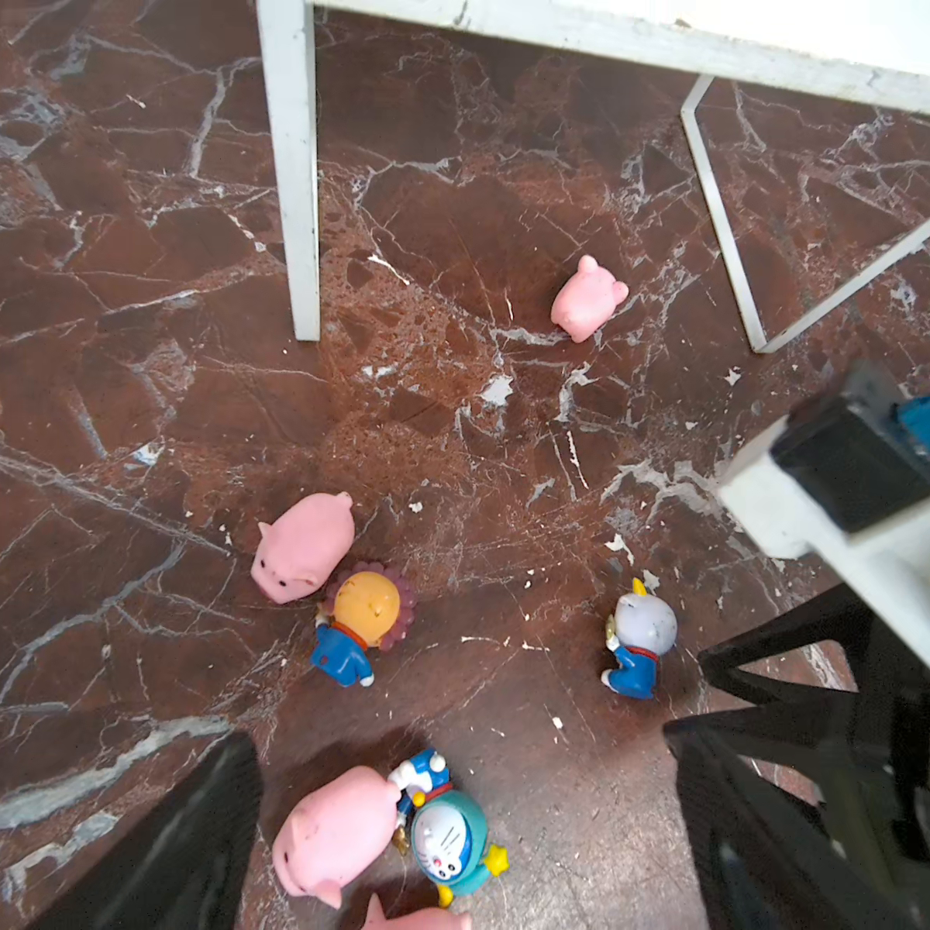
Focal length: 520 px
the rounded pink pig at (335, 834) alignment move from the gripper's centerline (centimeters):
left 4.7 / down 10.8
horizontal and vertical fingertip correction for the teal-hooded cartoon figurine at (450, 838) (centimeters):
left 0.6 / down 11.3
